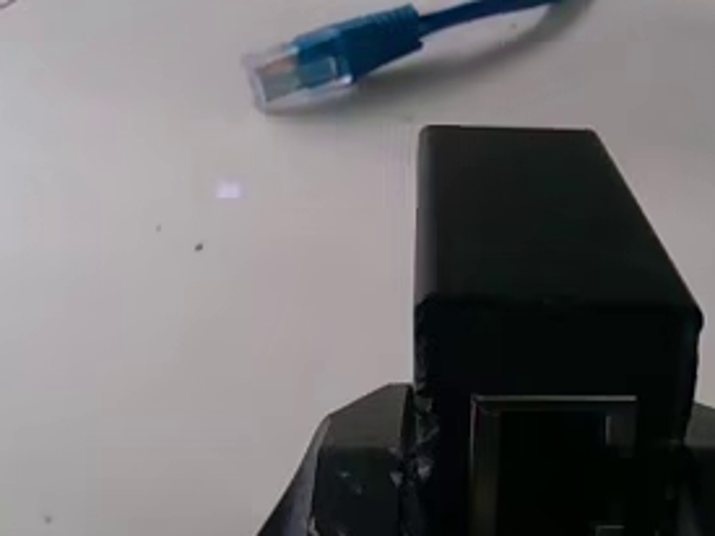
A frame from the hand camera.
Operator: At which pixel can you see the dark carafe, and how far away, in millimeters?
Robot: I can't answer that: there isn't a dark carafe in the photo.
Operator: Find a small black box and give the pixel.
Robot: (542, 362)
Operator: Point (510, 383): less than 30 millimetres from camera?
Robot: no
